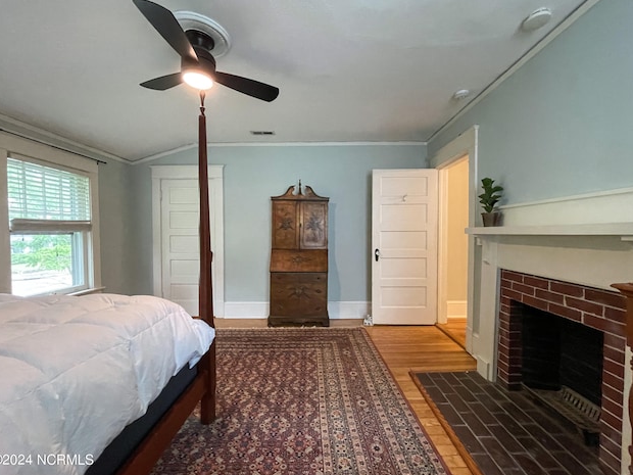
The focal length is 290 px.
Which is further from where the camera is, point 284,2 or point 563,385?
point 563,385

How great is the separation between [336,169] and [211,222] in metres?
1.81

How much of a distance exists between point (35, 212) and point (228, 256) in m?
1.94

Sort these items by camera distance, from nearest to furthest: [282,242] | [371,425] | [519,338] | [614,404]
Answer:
[614,404]
[371,425]
[519,338]
[282,242]

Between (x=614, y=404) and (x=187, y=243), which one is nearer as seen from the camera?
(x=614, y=404)

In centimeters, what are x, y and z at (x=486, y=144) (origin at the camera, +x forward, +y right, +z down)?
(250, 147, -81)

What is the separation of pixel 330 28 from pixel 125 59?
1395 mm

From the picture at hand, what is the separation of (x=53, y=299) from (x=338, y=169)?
3170mm

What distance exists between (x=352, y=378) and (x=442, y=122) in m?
2.75

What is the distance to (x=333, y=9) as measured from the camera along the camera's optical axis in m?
1.59

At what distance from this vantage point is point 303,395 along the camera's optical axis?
2.07 meters

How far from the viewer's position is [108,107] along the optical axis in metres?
2.55

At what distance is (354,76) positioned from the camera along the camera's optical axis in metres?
2.24

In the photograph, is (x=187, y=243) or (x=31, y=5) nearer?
(x=31, y=5)

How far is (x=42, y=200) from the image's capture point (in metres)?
2.75

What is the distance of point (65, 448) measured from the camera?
74cm

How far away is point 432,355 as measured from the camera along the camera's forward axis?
9.03 feet

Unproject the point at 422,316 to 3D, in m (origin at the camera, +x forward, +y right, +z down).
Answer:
(3.58, 1.30, 0.97)

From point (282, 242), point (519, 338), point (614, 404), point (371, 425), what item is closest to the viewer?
point (614, 404)

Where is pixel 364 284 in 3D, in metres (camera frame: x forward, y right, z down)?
(3.93, 0.66, 0.64)

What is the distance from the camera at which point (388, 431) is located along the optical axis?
67.8 inches

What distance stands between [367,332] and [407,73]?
2.63 m

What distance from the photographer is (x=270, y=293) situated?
3689 millimetres
